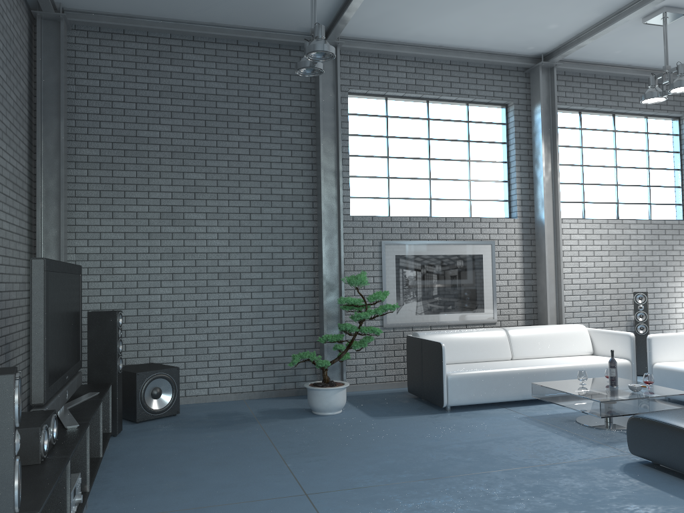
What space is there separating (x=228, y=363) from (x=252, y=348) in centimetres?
29

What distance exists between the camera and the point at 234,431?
503cm

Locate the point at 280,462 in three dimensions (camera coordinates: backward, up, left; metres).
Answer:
(-4.15, -1.44, 0.43)

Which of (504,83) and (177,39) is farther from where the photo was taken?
(504,83)

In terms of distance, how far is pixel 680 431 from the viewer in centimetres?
362

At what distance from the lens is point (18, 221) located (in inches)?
208

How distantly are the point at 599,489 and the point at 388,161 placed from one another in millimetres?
4559

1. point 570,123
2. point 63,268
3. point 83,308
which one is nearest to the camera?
point 63,268

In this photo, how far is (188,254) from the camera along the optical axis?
6.30 m

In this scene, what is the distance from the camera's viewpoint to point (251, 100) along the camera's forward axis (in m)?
6.56

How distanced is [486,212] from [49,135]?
16.6 feet

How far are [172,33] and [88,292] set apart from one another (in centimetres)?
282

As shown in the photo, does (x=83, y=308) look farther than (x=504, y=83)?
No

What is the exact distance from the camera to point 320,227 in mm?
6461

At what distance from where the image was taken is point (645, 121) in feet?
27.3

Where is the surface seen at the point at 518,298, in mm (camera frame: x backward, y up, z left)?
(-7405, -530, -2209)

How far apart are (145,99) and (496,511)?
5183mm

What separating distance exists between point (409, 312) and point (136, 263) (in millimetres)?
3097

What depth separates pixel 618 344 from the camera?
6369 millimetres

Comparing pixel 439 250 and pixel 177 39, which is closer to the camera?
pixel 177 39

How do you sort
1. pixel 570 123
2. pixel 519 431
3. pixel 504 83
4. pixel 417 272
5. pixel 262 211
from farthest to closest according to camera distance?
pixel 570 123
pixel 504 83
pixel 417 272
pixel 262 211
pixel 519 431

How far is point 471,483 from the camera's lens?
3659 mm

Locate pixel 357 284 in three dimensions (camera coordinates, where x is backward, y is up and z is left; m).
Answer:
(-5.43, -0.25, -0.14)
